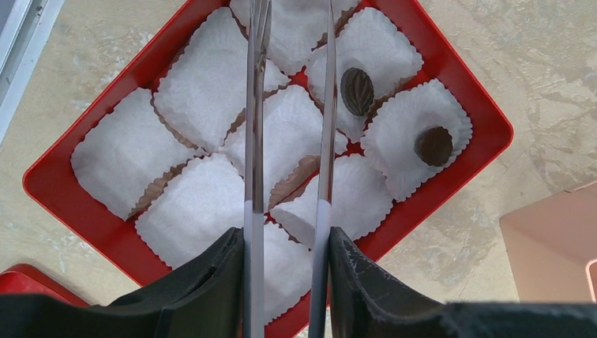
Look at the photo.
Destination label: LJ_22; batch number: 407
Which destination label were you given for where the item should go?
LJ_22

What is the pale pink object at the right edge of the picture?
It looks like part of a pale pink, open-topped box or container.

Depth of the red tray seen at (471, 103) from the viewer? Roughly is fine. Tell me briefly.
Roughly 24 cm from the viewpoint.

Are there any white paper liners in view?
Yes, there are several white paper liners in view.

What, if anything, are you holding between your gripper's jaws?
I don't appear to be gripping any item between the two long metal prongs.

